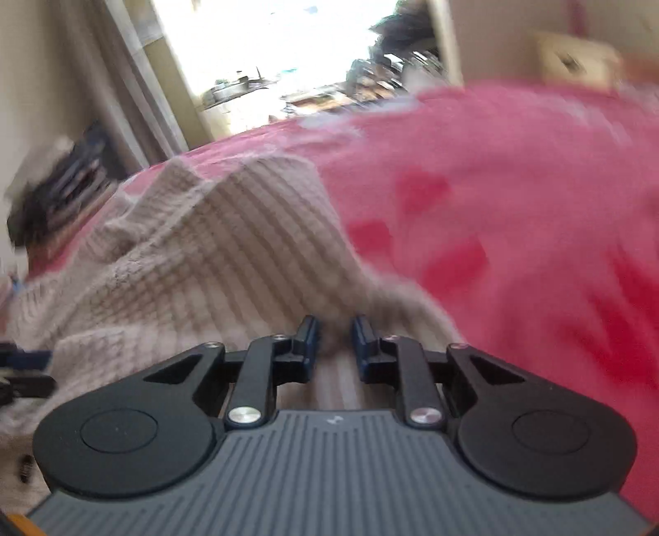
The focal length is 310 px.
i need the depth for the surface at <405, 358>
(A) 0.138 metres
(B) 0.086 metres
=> B
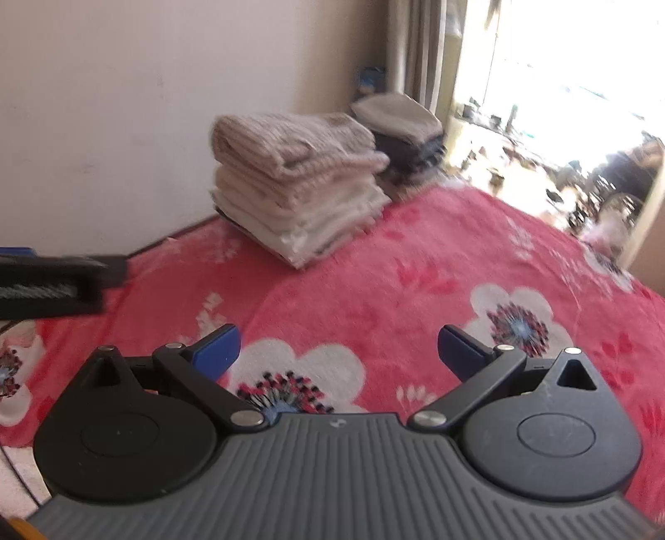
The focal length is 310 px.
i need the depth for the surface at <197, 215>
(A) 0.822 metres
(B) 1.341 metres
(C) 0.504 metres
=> B
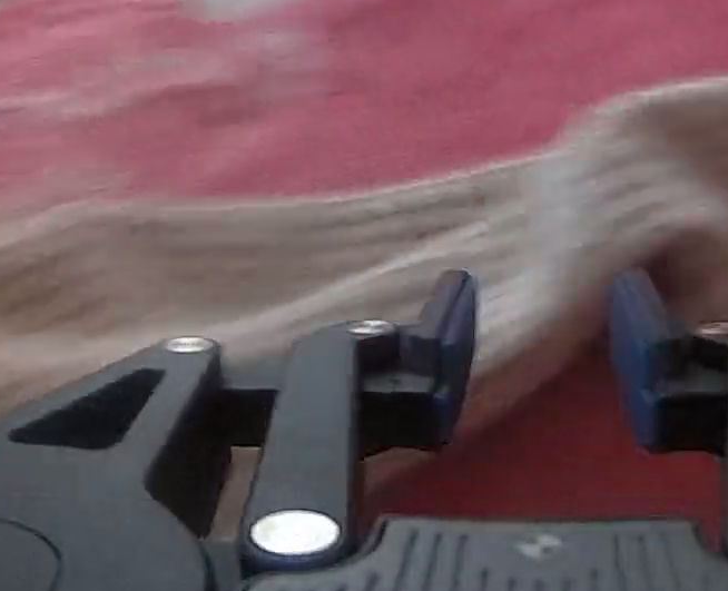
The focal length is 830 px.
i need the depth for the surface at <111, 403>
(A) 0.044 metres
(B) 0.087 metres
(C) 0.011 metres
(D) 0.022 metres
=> B
